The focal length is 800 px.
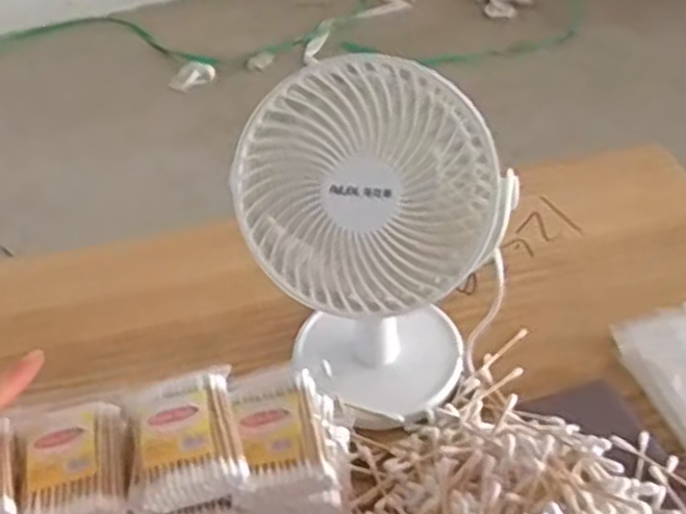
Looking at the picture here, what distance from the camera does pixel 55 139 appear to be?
5.356 feet

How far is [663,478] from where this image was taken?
469 millimetres

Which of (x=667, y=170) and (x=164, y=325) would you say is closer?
(x=164, y=325)

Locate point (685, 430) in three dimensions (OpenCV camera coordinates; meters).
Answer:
(0.206, 0.105, 0.496)

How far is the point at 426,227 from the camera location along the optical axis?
42.9 centimetres

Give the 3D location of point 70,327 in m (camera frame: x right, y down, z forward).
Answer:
(-0.212, 0.054, 0.602)

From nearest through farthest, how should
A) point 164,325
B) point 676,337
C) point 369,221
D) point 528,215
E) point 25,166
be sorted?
point 369,221 → point 676,337 → point 164,325 → point 528,215 → point 25,166

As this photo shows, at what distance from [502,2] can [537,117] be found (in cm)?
39.8

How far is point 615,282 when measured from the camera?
0.61m

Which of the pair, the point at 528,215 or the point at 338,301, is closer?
the point at 338,301

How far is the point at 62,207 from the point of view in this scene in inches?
60.25

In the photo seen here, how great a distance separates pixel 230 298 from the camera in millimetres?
610

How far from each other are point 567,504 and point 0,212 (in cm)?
141.0

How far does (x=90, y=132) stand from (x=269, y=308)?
1.17 m

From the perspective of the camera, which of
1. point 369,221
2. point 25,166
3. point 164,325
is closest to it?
point 369,221

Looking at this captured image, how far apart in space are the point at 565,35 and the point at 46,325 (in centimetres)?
153.9

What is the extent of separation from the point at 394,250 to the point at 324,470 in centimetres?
12.3

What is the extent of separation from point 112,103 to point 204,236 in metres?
1.08

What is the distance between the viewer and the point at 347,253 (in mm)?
436

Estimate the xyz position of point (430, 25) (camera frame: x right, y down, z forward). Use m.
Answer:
(0.195, -0.523, 1.849)

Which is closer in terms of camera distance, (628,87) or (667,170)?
(667,170)

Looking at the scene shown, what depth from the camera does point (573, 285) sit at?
61.5cm

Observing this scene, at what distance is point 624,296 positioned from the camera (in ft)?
1.99
